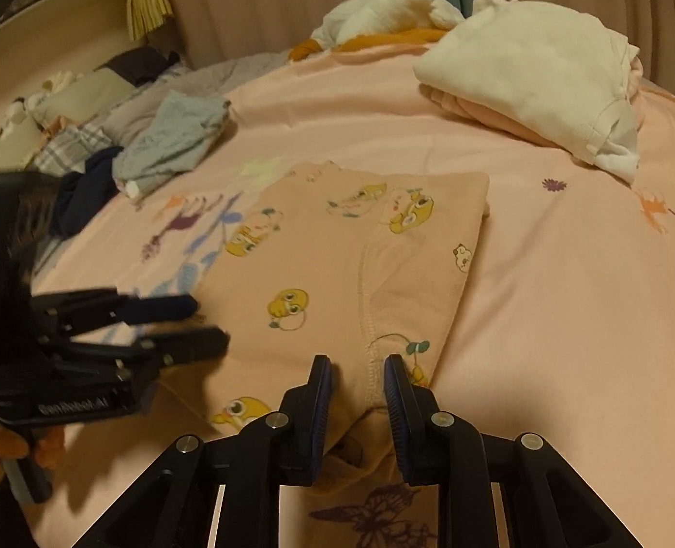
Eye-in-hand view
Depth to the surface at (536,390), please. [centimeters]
11.5 cm
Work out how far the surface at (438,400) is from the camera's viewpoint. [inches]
5.1 in
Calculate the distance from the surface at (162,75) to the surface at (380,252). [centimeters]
139.4 cm
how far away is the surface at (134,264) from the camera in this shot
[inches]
12.3 in
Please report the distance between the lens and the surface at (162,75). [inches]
36.0 in
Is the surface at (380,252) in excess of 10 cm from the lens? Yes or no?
yes
